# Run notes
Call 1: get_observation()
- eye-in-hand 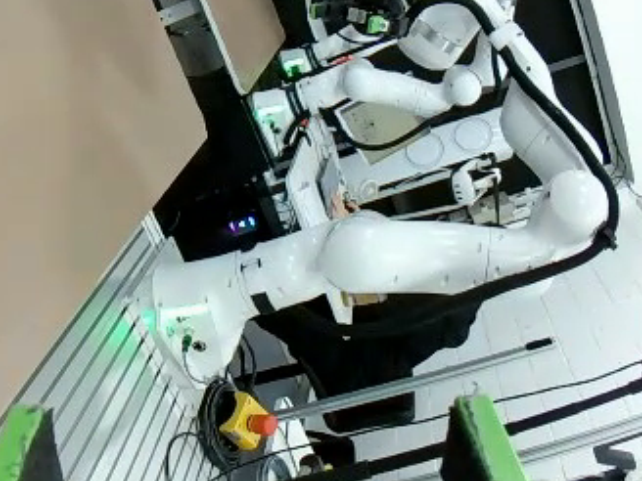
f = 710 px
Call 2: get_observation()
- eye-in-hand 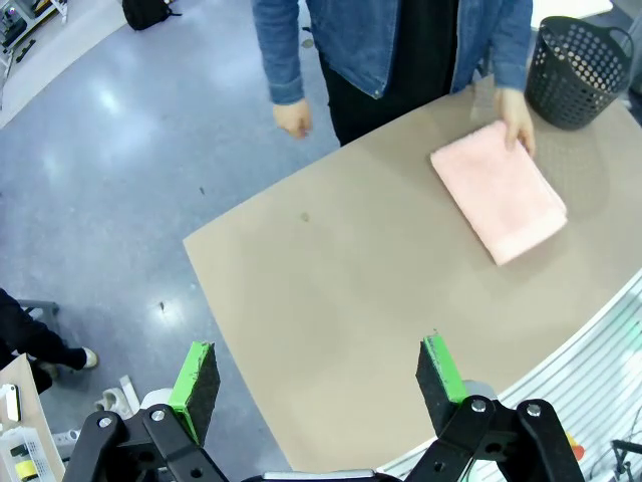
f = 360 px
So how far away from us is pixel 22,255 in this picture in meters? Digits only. 1.91
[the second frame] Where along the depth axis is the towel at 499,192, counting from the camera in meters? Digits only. 0.65
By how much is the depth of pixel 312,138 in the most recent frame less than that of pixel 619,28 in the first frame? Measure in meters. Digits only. 2.24
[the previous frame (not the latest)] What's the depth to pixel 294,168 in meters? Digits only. 2.29
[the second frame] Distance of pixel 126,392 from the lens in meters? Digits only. 1.52
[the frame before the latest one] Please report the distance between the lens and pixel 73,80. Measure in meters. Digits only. 0.77
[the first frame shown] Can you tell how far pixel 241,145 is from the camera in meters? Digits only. 2.09
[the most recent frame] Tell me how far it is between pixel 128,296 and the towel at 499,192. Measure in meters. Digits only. 1.75
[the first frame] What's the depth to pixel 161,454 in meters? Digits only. 1.01
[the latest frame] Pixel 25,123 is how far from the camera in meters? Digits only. 2.33
